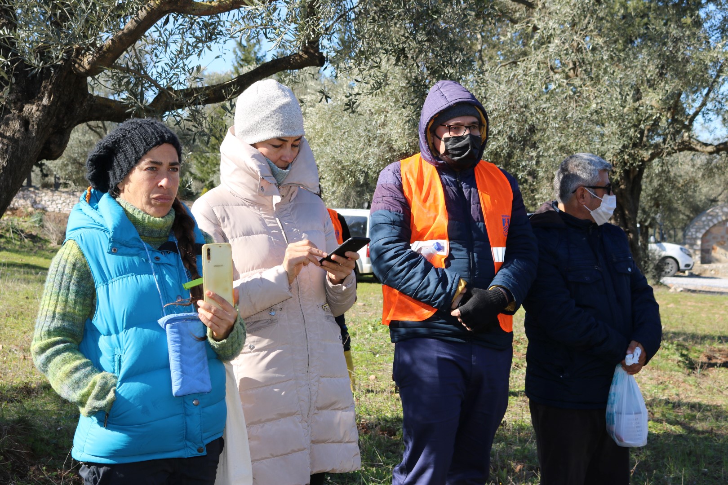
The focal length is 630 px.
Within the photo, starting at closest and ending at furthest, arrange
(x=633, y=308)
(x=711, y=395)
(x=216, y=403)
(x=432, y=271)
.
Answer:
1. (x=216, y=403)
2. (x=432, y=271)
3. (x=633, y=308)
4. (x=711, y=395)

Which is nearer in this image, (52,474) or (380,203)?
(380,203)

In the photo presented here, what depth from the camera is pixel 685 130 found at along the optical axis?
1286cm

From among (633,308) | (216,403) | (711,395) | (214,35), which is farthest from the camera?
(711,395)

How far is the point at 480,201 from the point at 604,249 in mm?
892

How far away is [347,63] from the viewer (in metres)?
5.03

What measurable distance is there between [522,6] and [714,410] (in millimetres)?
9657

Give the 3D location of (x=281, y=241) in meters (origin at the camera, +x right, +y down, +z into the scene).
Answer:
(-0.38, 0.00, 2.87)

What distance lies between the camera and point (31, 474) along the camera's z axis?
3.78m

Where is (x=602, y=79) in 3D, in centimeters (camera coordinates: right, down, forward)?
(368, -252, 966)

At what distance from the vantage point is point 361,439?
483 cm

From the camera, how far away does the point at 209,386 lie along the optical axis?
223 cm

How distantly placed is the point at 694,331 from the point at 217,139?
9.42m

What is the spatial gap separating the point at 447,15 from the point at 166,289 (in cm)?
378

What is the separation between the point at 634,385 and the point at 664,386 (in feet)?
14.2

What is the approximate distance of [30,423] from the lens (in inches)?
168

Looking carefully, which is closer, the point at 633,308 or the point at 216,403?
the point at 216,403

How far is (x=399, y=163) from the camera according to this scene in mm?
3320

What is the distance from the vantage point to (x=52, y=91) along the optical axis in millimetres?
3971

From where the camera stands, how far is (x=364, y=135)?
715 inches

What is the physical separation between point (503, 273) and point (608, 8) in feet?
28.7

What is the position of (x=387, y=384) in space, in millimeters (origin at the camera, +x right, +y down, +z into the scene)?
(237, 1459, 6434)
